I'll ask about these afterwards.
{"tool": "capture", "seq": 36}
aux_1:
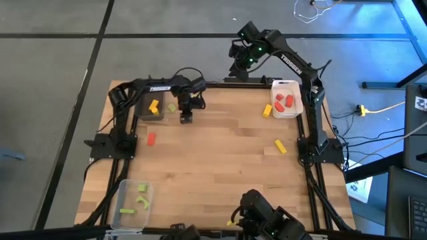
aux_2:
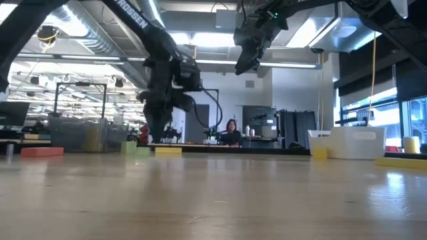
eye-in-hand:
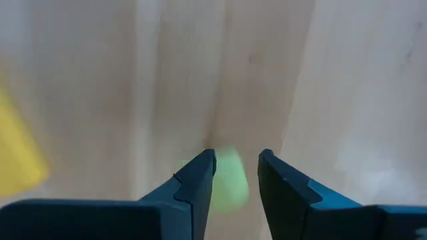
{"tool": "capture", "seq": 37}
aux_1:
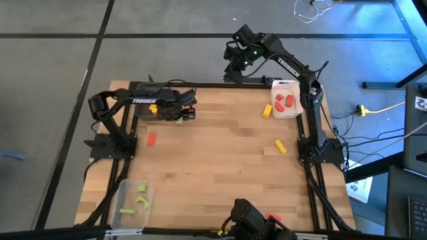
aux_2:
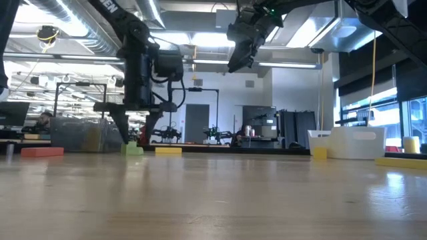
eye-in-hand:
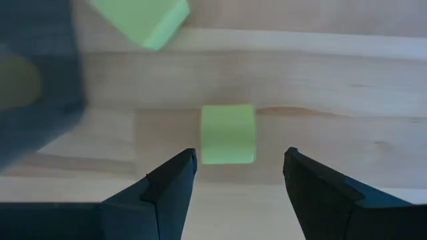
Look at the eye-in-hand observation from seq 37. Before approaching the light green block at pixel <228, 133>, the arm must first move 3 millimeters to the left and 8 millimeters up.
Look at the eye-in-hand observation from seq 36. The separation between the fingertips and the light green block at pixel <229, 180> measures 41 millimeters.
